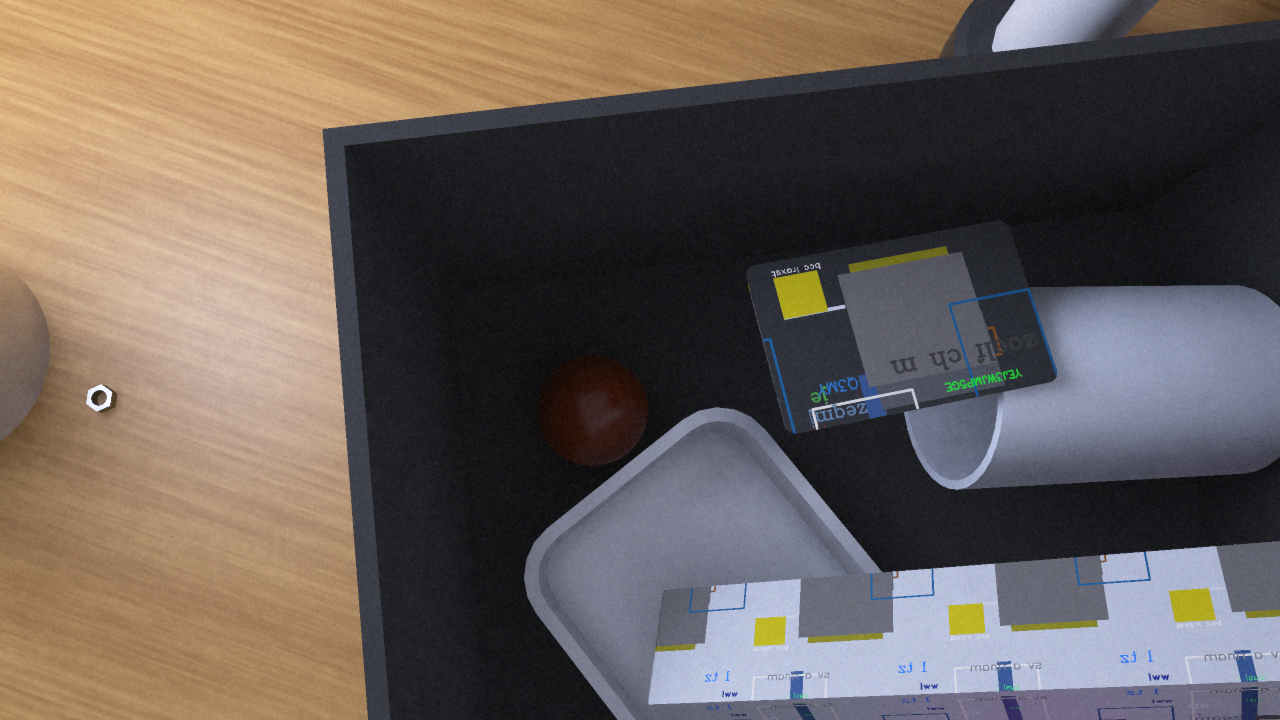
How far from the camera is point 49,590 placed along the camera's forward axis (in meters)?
0.432

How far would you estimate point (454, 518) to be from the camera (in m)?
0.388

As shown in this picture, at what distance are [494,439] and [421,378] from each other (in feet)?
0.289

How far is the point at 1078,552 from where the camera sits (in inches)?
17.01

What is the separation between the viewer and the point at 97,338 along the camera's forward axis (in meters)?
0.449

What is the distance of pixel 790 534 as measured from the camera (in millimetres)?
430

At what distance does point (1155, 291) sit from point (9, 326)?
1.380ft

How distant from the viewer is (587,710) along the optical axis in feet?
1.384

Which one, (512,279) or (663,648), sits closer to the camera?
(663,648)

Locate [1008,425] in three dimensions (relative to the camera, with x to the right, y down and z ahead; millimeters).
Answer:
(113, 20, 332)

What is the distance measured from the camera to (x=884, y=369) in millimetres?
327

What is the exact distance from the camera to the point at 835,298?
1.092 ft

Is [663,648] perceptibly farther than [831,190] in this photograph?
No

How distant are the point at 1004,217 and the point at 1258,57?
14.3cm

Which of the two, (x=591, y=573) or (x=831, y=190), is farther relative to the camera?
(x=591, y=573)

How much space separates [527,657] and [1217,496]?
27.6 cm

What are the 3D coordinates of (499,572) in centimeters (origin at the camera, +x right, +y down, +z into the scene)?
(-5.6, 8.4, 43.0)
